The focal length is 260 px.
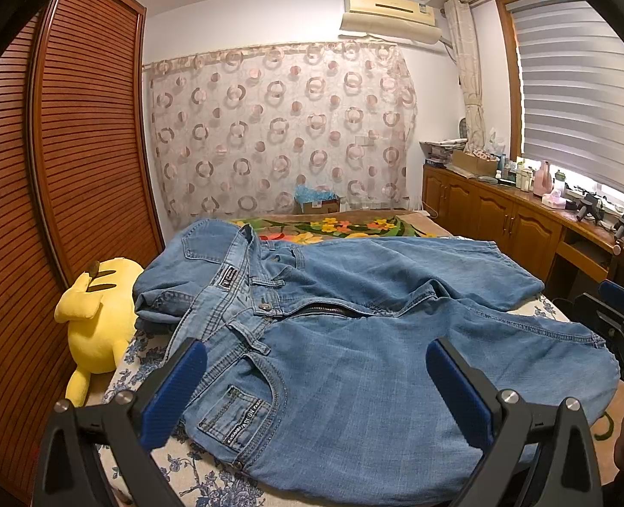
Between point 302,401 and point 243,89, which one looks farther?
point 243,89

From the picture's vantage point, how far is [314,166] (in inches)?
83.47

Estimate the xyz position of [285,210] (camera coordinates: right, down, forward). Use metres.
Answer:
(-0.224, -0.366, 2.242)

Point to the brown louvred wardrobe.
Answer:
(61, 173)

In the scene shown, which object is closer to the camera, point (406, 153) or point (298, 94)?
point (298, 94)

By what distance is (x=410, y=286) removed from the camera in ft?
1.19

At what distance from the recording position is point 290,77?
1.78 metres

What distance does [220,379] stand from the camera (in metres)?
0.23

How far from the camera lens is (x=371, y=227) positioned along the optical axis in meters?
1.41

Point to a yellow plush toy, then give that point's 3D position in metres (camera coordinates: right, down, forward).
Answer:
(99, 318), at (-0.490, 0.144, 0.448)

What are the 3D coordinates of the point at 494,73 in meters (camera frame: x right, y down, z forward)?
(1.459, -1.482, 1.366)

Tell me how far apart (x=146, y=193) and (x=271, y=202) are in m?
1.18

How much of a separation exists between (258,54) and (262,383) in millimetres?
2282

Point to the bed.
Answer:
[233, 489]

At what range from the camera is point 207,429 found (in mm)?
181

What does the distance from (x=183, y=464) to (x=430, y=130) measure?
2622mm

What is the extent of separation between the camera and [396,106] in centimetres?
193.4

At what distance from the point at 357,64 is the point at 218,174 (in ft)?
4.93

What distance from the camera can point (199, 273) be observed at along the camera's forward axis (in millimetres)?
365
